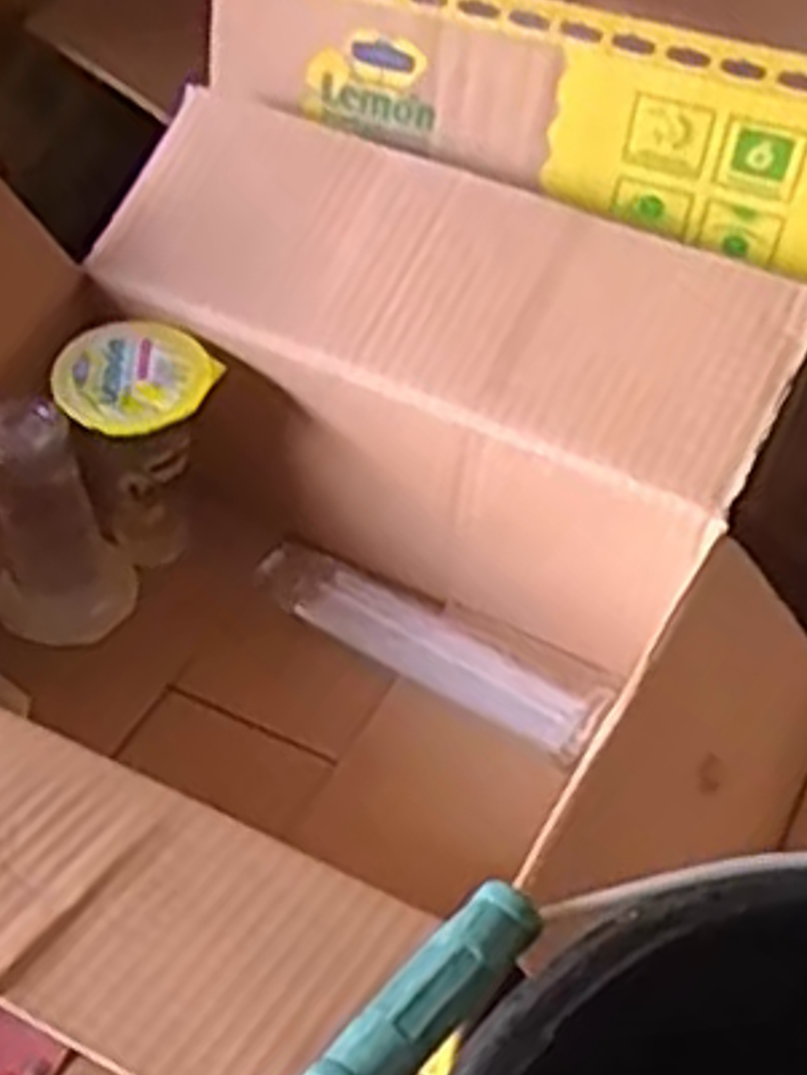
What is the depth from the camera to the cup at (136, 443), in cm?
74.2
